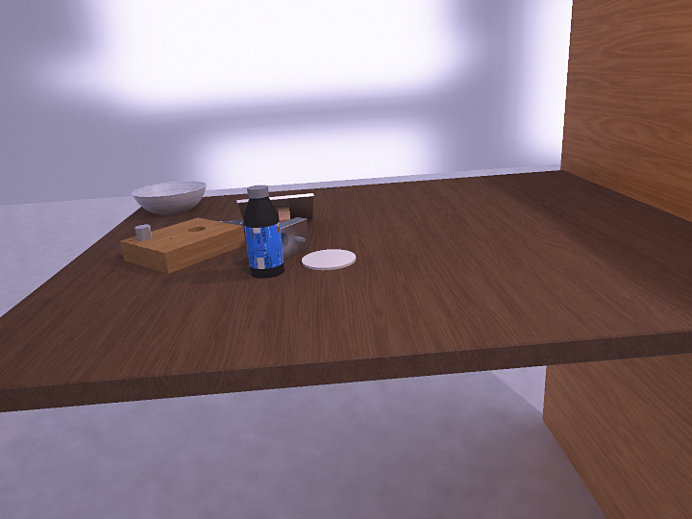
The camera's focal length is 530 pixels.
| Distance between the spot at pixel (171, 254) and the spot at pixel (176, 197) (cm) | 35 |
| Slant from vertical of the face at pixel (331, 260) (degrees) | 90 |
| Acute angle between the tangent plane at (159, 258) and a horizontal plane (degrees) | 90 |
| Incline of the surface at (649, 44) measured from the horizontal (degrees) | 90 |
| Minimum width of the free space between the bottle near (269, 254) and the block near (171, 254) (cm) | 11 |
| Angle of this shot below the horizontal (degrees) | 20 |
